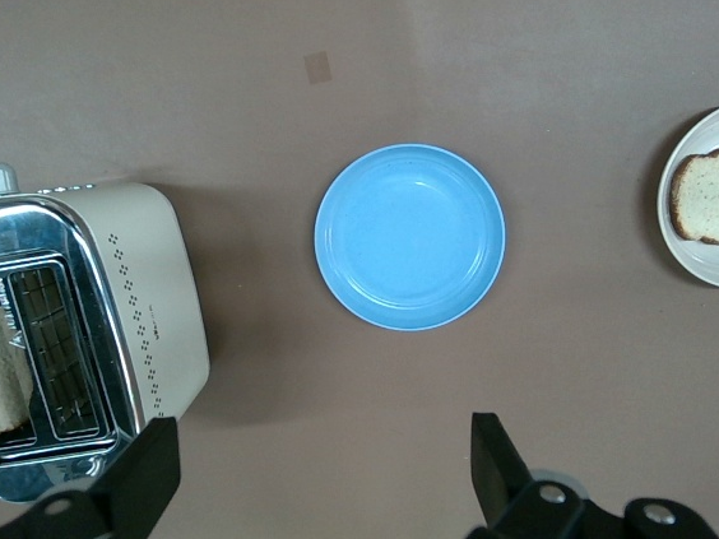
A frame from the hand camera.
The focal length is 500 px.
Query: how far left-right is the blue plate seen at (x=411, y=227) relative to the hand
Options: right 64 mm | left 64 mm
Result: right 64 mm
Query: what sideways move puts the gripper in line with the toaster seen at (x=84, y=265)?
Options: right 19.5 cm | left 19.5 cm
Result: left 19.5 cm
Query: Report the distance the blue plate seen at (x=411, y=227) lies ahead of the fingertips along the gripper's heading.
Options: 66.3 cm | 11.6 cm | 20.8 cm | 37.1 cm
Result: 37.1 cm
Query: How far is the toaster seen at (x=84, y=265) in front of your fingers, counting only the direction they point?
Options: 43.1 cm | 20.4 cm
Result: 20.4 cm
